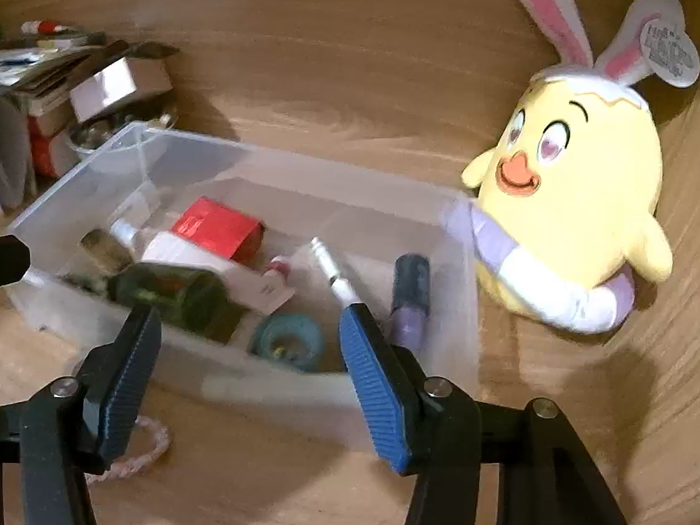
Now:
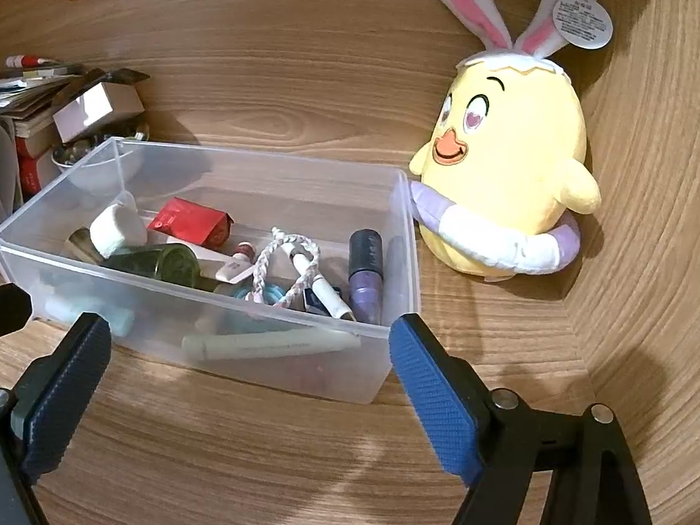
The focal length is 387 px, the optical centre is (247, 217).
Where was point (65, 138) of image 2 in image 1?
[82, 118]
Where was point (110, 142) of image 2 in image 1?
[132, 128]
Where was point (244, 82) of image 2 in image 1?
[287, 65]
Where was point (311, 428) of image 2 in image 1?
[336, 482]
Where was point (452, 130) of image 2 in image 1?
[523, 155]
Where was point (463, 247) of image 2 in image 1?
[521, 296]
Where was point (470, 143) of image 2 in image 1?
[542, 176]
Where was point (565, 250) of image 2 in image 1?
[622, 309]
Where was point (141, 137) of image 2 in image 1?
[167, 121]
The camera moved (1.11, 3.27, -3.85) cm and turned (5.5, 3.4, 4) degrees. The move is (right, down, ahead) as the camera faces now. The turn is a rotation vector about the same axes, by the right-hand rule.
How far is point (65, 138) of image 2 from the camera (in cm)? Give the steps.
In image 1: (82, 118)
Lens distortion: too large to triangulate
Depth ≈ 36.8 cm
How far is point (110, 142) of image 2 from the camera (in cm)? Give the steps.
In image 1: (132, 128)
Lens distortion: too large to triangulate
Depth ≈ 32.8 cm
